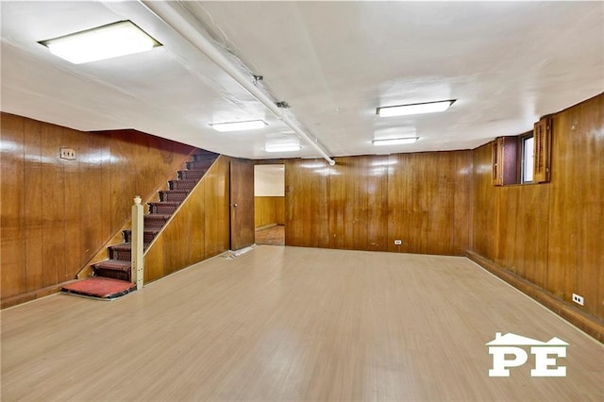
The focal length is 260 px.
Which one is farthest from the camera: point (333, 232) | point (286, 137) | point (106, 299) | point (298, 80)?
point (333, 232)

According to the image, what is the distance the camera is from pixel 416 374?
190cm

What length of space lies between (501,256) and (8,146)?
6.97 m

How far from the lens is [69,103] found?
2.60 meters

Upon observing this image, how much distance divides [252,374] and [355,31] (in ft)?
7.85

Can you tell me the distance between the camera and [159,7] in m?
1.05

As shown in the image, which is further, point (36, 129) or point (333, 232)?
point (333, 232)

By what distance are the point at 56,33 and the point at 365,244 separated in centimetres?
595

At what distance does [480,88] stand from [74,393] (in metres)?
3.88

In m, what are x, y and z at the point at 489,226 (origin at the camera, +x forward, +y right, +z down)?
(4.68, 3.43, 0.48)

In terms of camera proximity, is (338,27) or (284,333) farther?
(284,333)

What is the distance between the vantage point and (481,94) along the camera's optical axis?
2.39 m

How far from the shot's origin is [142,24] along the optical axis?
1381mm

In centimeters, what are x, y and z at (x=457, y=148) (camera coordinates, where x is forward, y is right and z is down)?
(539, 328, -111)

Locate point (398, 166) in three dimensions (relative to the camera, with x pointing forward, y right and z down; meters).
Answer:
(5.95, 2.25, -0.80)

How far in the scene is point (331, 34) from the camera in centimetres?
148

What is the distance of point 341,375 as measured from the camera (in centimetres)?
189

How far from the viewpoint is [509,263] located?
13.1 ft

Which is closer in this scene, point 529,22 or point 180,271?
point 529,22

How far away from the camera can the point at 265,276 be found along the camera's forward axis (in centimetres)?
426

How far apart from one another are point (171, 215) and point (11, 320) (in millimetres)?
2134

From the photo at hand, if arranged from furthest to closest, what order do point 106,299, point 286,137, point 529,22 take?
point 286,137 → point 106,299 → point 529,22

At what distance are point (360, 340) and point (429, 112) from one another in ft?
8.20
